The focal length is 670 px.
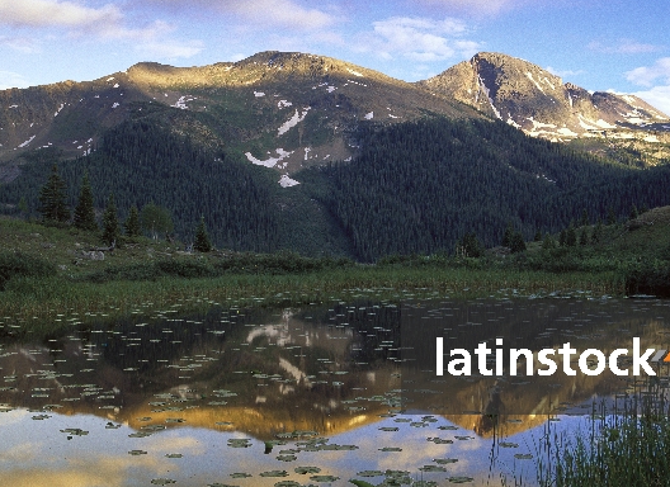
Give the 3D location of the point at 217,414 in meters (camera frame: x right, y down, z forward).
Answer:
(-2.55, 3.72, 14.75)

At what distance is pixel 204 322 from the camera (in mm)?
30581

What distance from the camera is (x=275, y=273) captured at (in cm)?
5703

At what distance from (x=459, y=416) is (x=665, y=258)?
49086 millimetres

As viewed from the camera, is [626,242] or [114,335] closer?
[114,335]

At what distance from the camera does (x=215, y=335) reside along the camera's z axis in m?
26.6

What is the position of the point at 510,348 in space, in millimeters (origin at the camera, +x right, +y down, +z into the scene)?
(6074, 3613, 23060)

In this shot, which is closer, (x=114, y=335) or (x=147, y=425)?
(x=147, y=425)

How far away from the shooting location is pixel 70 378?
18.6 m

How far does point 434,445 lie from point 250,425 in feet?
12.8

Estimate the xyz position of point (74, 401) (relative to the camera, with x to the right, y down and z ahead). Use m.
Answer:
(-6.15, 3.73, 16.05)

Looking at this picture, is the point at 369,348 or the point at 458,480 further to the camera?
the point at 369,348

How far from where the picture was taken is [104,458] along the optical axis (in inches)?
461

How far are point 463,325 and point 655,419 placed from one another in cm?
1730

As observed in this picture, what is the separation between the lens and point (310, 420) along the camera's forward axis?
14323 millimetres

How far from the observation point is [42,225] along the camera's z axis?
235ft

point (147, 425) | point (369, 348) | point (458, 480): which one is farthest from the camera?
point (369, 348)

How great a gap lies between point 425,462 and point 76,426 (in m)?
7.27

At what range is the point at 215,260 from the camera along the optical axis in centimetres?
6654

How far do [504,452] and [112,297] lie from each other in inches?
1164

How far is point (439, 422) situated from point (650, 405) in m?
4.07

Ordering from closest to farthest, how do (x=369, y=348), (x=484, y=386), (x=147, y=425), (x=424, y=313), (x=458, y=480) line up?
(x=458, y=480)
(x=147, y=425)
(x=484, y=386)
(x=369, y=348)
(x=424, y=313)

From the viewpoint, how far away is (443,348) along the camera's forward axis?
23362mm
